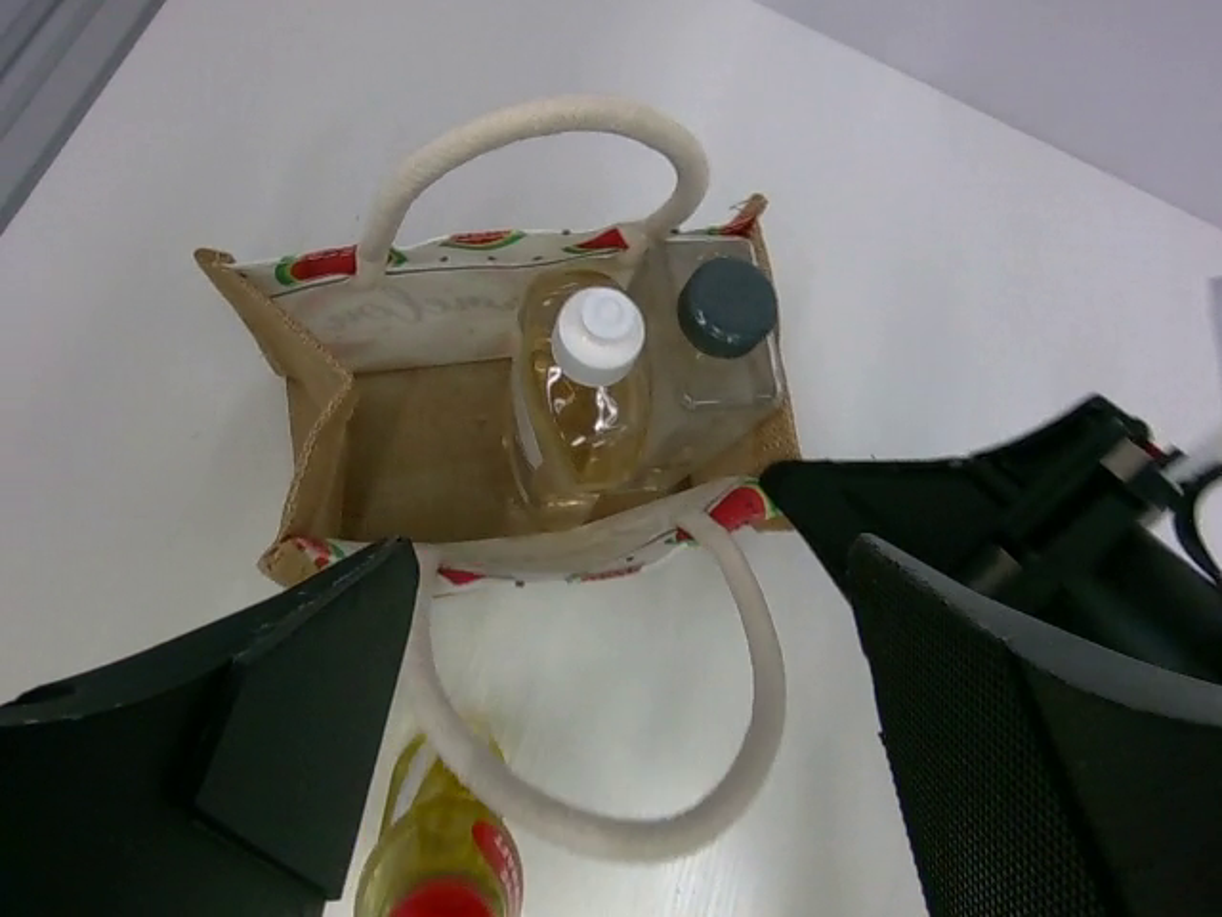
Compute the depth of the canvas bag located at <411, 449> in camera coordinates.
A: 405 mm
B: 679 mm
A

The white cap located at <596, 369>: how wide?
A: 137 mm
B: 49 mm
C: 29 mm
D: 82 mm
C

Not the length, the width: how wide is the dark grey cap located at <726, 308>?
A: 37 mm
B: 24 mm
C: 16 mm
A

Taking depth into account, what's the distance between the white cap located at <596, 369> and the dark grey cap located at <726, 308>?
A: 36 mm
B: 52 mm
B

How far away does the white cap located at <596, 369> sit from the point where this was shot?
A: 254 mm
B: 118 mm
A

